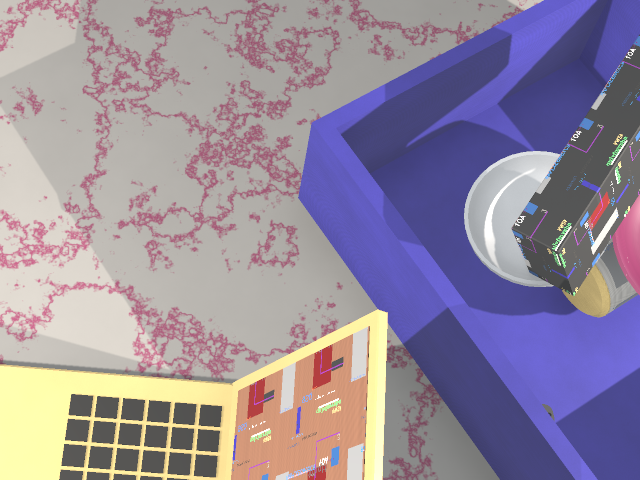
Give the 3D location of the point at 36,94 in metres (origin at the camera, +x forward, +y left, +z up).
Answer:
(1.080, 0.235, 0.120)

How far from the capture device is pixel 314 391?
34.33 inches

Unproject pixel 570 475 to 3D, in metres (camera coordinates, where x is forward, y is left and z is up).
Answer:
(0.860, -0.165, -0.155)

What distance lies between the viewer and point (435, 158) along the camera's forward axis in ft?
3.567

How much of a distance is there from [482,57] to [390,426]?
29.2cm

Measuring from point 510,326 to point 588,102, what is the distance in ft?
0.744

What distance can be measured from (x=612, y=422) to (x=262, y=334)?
277 millimetres

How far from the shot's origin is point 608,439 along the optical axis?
3.265 feet

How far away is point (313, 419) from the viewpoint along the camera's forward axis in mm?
863

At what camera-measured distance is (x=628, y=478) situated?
0.983 metres

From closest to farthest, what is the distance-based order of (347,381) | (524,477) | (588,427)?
(347,381) → (524,477) → (588,427)

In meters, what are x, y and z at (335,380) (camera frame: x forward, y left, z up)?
(0.854, -0.010, -0.092)

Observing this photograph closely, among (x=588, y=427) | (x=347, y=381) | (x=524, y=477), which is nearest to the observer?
(x=347, y=381)

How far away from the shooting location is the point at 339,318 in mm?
1020

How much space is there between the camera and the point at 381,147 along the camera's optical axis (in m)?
1.041

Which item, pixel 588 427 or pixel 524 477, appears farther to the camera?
pixel 588 427

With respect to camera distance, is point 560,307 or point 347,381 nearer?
point 347,381

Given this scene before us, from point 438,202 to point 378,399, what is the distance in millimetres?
296

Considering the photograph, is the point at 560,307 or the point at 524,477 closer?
the point at 524,477

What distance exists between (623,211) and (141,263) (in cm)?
37.0

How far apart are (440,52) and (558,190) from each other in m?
0.287

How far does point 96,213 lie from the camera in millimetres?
1038

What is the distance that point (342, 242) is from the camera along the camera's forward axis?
3.353 feet
